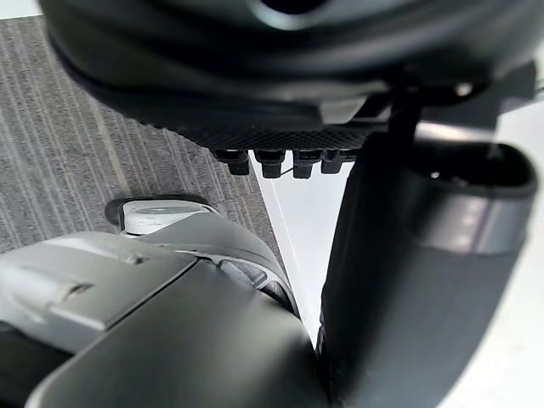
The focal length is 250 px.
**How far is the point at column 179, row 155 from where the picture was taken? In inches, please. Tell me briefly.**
Roughly 22.5 in from the viewpoint.

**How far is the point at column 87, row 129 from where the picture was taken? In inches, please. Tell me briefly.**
Roughly 20.1 in from the viewpoint.

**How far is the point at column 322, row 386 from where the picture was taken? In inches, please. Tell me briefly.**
Roughly 2.7 in from the viewpoint.

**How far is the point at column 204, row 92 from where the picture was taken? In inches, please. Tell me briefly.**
Roughly 2.0 in from the viewpoint.

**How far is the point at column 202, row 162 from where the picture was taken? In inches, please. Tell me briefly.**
Roughly 23.1 in from the viewpoint.

